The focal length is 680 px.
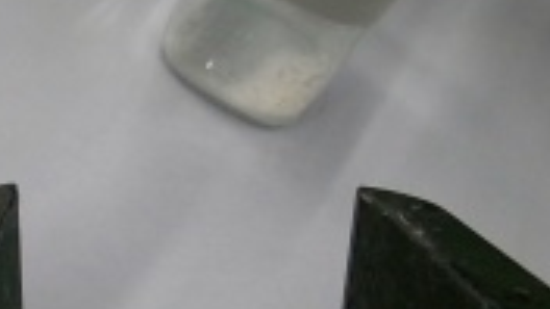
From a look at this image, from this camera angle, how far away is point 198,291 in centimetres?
25.0

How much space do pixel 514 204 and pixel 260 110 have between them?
0.129 m

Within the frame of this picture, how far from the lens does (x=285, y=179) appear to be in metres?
0.295

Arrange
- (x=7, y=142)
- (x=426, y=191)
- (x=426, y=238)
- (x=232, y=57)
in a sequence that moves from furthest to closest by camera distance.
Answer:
(x=426, y=191) → (x=232, y=57) → (x=7, y=142) → (x=426, y=238)

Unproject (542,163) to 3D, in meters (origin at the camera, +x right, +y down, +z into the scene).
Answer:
(0.123, 0.006, 0.360)

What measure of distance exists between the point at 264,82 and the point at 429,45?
0.128m

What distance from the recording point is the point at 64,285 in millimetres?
230

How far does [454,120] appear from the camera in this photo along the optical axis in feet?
1.157

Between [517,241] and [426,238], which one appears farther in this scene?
[517,241]

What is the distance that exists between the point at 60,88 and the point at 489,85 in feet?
0.709

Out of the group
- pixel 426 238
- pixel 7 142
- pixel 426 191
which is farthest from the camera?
pixel 426 191

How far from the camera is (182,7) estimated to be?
28.2 cm

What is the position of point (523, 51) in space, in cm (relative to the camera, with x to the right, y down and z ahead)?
(12.5, -5.2, 40.0)

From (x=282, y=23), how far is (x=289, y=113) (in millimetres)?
54

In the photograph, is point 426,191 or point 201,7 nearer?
point 201,7

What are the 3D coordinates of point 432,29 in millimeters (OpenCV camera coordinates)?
(77, -63, 382)

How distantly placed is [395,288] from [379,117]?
0.244 m

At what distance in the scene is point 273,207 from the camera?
0.933ft

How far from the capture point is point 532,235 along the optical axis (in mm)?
333

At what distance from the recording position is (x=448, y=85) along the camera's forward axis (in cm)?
36.4

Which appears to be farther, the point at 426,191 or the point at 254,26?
the point at 426,191

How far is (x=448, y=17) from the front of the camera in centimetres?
39.2

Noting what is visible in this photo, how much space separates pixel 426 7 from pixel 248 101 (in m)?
0.143
